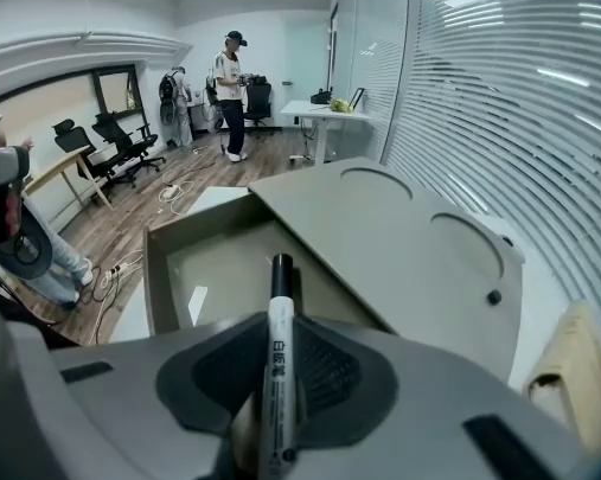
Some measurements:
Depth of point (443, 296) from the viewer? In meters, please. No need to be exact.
~0.09 m.
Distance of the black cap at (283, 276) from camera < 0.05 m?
No.
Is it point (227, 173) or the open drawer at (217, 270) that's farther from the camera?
Point (227, 173).
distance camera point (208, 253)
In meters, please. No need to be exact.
~0.16 m.
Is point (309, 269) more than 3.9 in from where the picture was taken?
Yes.
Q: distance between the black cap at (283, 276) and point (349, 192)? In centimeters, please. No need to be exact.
~10 cm.
